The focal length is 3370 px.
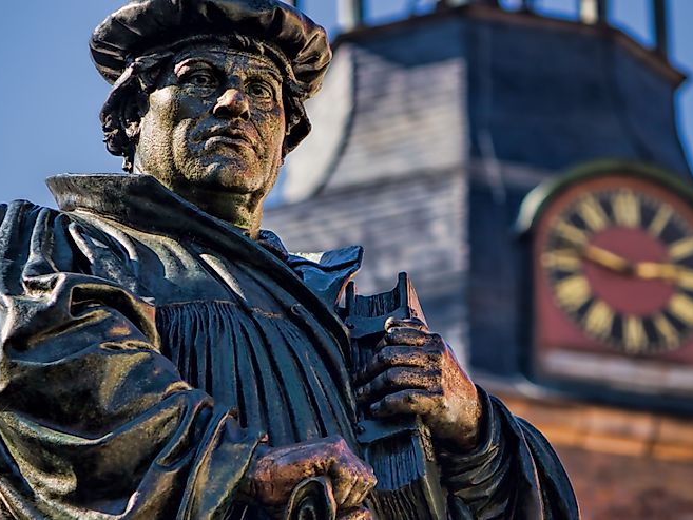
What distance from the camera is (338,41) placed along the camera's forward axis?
55.0 metres

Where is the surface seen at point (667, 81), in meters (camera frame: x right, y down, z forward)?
(5.38, -2.99, 56.41)

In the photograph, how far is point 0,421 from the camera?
6.86 metres

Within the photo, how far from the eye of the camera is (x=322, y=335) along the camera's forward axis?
7442 millimetres

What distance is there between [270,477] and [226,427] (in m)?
0.15

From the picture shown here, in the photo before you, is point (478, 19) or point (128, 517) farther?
point (478, 19)

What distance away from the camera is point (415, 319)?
755 centimetres

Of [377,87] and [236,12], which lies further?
[377,87]

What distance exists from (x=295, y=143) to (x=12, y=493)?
1.53 m

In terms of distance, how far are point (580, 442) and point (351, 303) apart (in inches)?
1700

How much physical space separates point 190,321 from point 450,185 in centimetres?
4572

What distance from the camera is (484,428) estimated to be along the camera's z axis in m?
7.51

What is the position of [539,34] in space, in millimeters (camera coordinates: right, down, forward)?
(3177, -3715, 55390)

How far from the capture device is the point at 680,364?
170 ft

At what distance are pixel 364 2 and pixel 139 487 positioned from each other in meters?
51.1

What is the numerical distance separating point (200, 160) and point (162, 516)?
116 cm

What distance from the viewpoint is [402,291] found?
7.72 metres

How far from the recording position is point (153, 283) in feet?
24.1

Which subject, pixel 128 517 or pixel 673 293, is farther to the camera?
pixel 673 293

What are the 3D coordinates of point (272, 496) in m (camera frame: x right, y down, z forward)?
(-0.15, 0.48, 6.83)

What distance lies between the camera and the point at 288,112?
797 centimetres
